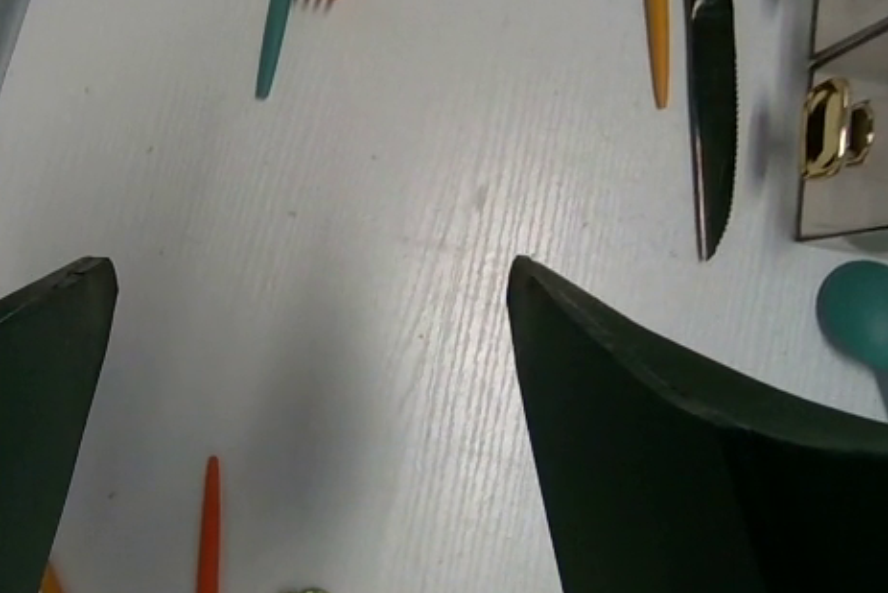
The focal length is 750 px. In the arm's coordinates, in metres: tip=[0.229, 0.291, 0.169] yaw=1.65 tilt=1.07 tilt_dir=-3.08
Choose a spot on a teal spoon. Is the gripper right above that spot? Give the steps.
Teal spoon: pixel (873, 313)
Where the gripper would land: (312, 306)
Error right in the image ≈ 0.222 m
Error up in the image ≈ -0.003 m
Image right, in the arm's axes = (cos(yaw), sin(yaw)) = (cos(1.65), sin(1.65)) = (-0.079, 0.997)
Image up, in the arm's axes = (-sin(yaw), cos(yaw)) = (-0.997, -0.079)
Move = error right × image right + error up × image up = 0.222 × (-0.079, 0.997) + (-0.003) × (-0.997, -0.079) = (-0.015, 0.222) m
Goal = tip + move = (0.229, 0.291) + (-0.015, 0.222) = (0.214, 0.513) m
Length of the move = √((-0.015)² + 0.222²) = 0.223 m
Lined up (within 0.02 m)? 0.223 ≥ 0.02, so no
